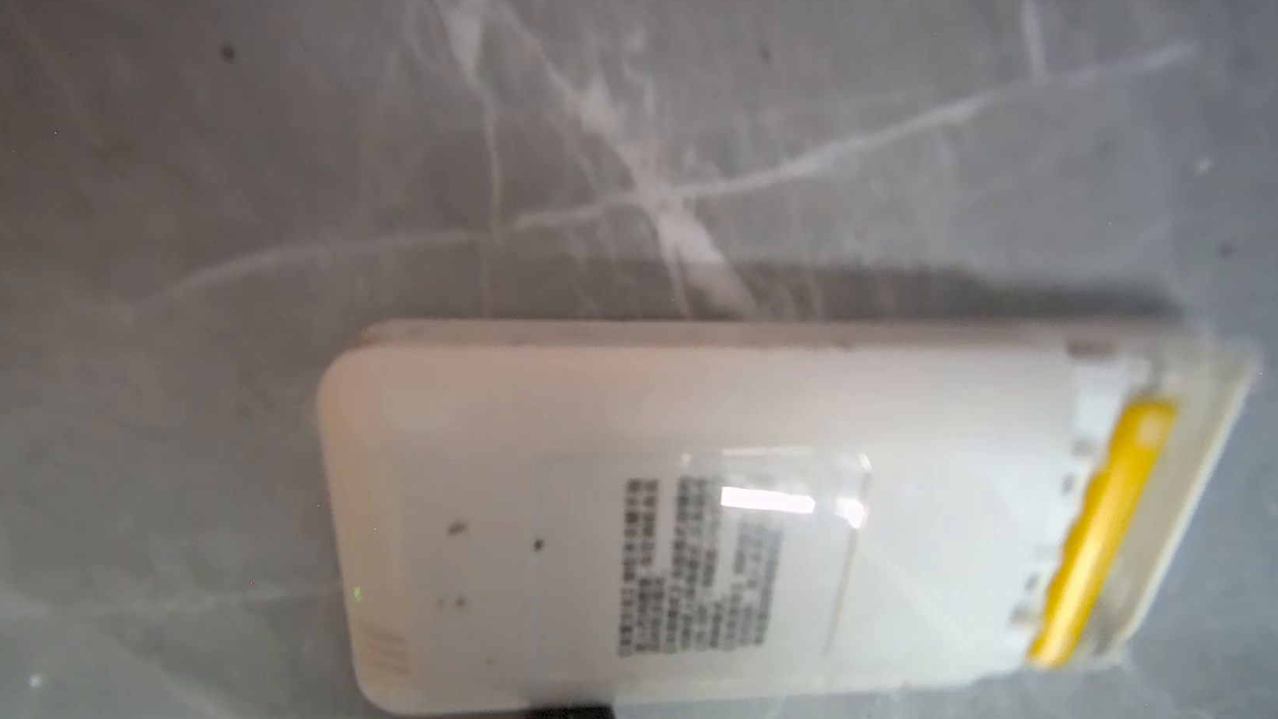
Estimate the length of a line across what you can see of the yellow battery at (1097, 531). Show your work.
Real span ~ 4.1 cm
Edges: (1039, 665), (1155, 399)
Span in pixels = sqrt((1155 - 1039)**2 + (665 - 399)**2) = 290 px
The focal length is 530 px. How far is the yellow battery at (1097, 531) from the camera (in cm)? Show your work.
Distance from the camera = focal length * real span / span in pixels = 530 * 4.1 / 290 = 7.5 cm
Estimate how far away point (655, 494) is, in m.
0.065
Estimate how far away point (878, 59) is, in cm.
6.7
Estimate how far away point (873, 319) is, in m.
0.078
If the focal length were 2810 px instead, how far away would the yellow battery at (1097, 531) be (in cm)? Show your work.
Distance from the camera = focal length * real span / span in pixels = 2810 * 4.1 / 290 = 39.7 cm
